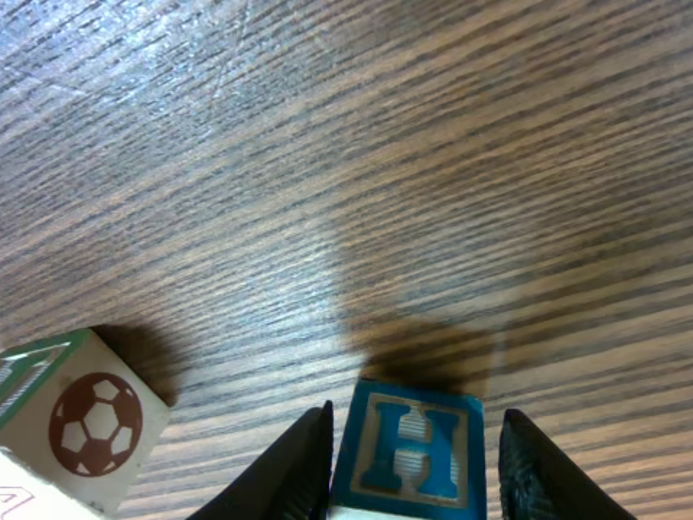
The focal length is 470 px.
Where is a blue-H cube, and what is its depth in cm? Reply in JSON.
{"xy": [409, 474], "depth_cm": 8.4}
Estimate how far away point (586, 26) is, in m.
0.064
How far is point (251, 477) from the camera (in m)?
0.064
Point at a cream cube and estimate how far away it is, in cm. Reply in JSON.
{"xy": [62, 418], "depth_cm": 9.4}
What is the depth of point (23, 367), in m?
0.101
